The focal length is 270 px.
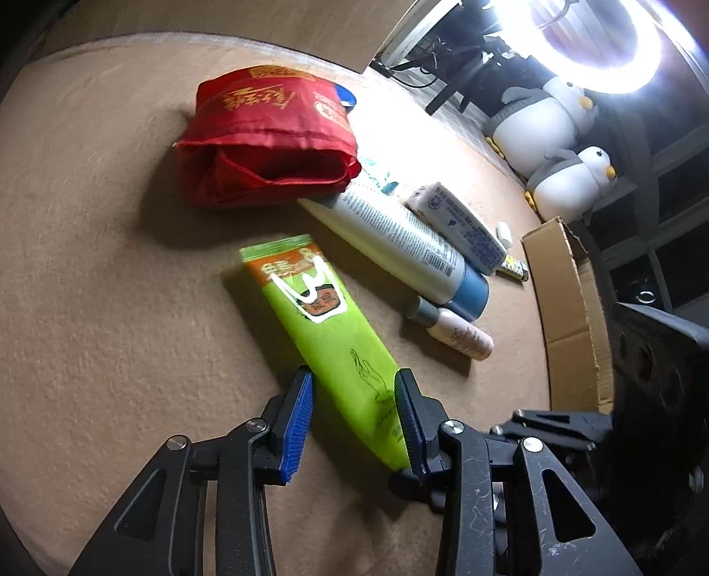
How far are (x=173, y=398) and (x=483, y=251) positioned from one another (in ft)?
0.635

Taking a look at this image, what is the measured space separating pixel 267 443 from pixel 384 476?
80mm

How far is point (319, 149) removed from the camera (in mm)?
118

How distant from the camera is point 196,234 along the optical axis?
0.111 meters

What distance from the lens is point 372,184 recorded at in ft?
0.586

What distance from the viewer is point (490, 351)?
16.4 cm

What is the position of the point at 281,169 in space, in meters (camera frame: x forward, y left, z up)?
(0.117, 0.033, 0.063)

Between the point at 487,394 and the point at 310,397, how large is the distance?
0.434 ft

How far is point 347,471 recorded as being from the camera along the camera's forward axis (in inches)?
4.44

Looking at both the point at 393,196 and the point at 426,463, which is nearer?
the point at 426,463

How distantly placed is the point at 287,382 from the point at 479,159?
404 millimetres

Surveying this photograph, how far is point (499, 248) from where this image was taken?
0.552 feet

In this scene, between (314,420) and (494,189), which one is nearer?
(314,420)

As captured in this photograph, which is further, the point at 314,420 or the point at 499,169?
the point at 499,169

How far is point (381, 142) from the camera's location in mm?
213

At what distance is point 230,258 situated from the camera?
0.118 metres

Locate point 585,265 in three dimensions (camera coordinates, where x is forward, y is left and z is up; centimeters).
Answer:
(32.1, -38.1, 5.8)

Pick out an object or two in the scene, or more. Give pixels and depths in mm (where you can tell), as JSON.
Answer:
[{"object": "soft tan tabletop", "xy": [89, 288]}, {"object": "bright ring light", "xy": [598, 44]}, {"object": "cardboard box", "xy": [572, 310], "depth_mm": 225}, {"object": "red bag", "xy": [266, 142], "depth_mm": 103}]
